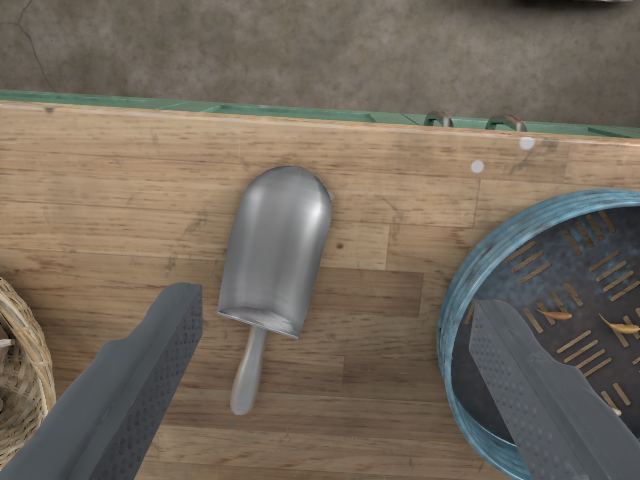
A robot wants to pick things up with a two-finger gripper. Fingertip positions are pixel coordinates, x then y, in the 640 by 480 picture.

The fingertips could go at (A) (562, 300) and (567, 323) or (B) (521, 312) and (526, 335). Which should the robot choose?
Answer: A

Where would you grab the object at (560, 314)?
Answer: [[559, 291], [565, 333]]

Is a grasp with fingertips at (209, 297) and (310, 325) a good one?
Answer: Yes

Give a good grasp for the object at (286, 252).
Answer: [[214, 276], [317, 301]]

